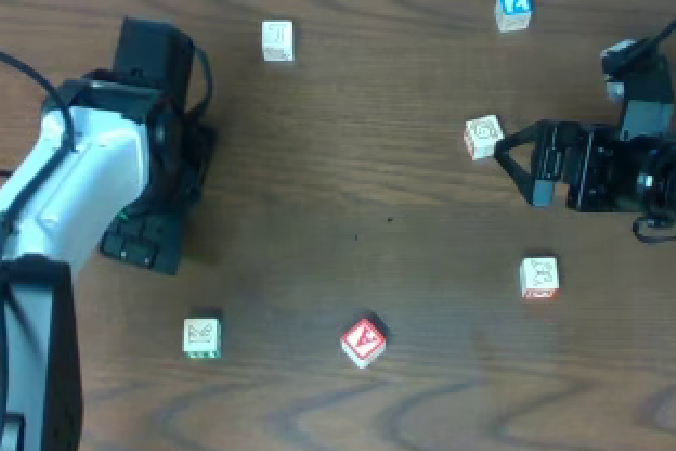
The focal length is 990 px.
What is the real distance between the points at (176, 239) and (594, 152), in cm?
35.1
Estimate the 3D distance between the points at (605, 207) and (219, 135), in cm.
34.1
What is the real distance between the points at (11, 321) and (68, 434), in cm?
8.2
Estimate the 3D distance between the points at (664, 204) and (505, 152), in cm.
14.1
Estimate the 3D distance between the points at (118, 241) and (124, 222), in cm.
2.6
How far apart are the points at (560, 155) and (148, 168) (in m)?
0.302
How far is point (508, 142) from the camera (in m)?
0.799
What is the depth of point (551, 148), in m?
0.737
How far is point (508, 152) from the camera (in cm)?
80.0
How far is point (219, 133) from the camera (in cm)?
87.5
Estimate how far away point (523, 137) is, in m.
0.779
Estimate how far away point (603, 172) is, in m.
0.746
